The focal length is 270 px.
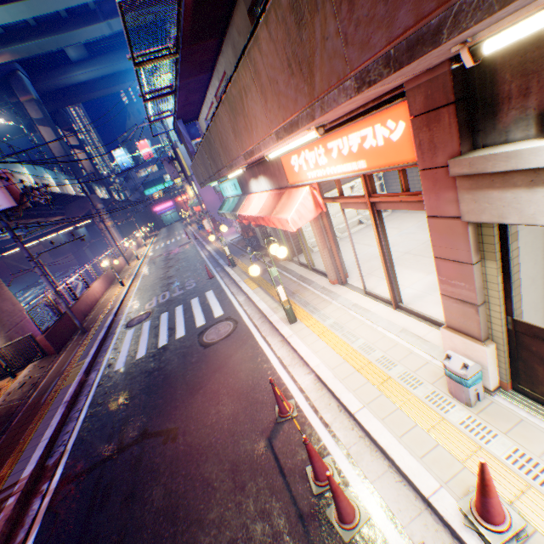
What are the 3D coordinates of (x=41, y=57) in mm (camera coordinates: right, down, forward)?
(-28847, -26828, 34000)

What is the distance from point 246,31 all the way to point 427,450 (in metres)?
8.47

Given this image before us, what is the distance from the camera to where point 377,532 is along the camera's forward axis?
3.14 meters

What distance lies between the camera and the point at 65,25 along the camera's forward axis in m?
27.7

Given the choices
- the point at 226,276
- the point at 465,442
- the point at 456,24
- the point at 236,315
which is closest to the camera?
the point at 456,24

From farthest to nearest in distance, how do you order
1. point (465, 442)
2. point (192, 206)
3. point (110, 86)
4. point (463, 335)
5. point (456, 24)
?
1. point (110, 86)
2. point (192, 206)
3. point (463, 335)
4. point (465, 442)
5. point (456, 24)

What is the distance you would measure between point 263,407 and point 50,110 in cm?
5967

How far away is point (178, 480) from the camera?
4.66 m

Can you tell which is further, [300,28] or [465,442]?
[465,442]

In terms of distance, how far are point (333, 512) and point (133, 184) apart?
252ft

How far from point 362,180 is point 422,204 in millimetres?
1294

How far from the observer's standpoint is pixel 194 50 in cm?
720

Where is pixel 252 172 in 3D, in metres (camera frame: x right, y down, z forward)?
(-0.69, -3.42, 9.40)

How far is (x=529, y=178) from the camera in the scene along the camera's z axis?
2309 mm

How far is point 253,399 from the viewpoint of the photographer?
5703 mm

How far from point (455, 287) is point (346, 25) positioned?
10.4 ft

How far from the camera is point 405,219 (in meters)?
11.2

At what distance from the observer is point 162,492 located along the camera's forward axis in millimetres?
4566

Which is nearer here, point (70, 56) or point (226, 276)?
point (226, 276)

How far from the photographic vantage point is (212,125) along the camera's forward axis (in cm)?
699

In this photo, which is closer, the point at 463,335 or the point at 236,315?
the point at 463,335

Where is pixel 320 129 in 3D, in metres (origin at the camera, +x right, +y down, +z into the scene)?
(0.71, -2.06, 3.93)

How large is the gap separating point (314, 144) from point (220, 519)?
625cm
